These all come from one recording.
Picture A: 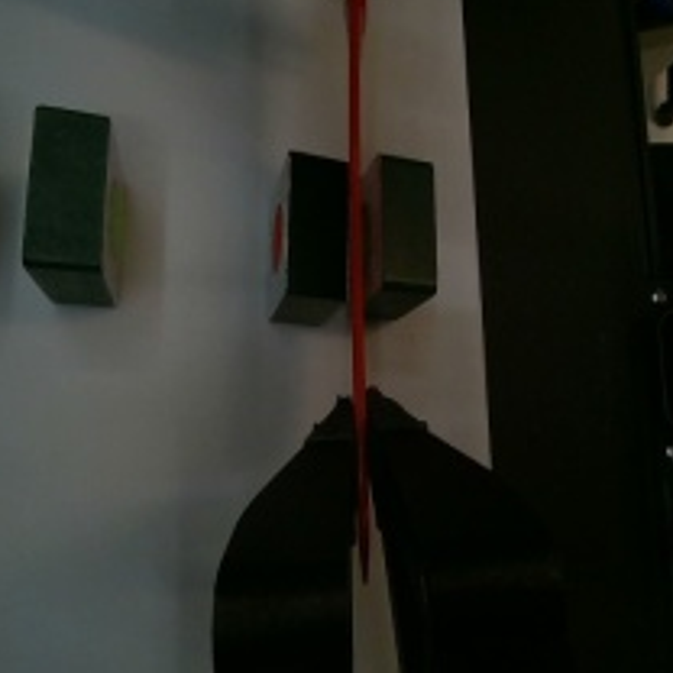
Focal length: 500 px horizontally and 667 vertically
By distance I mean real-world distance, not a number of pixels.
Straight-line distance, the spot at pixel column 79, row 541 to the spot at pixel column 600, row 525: 20.2 cm.
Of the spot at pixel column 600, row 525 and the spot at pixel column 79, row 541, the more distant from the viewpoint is the spot at pixel column 600, row 525.
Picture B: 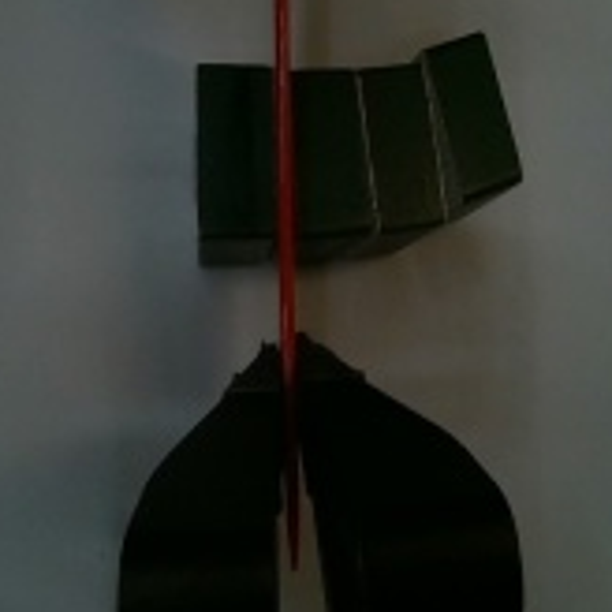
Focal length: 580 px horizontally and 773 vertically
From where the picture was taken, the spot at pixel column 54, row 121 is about 18.1 cm away.
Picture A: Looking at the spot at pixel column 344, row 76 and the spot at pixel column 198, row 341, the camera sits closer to the spot at pixel column 198, row 341.
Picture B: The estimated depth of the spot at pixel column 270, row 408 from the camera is 10.4 cm.
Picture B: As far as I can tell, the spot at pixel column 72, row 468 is 17.1 cm from the camera.
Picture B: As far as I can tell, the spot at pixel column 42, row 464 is 16.9 cm from the camera.
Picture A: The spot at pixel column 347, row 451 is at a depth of 10.7 cm.
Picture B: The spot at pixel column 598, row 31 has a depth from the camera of 22.1 cm.
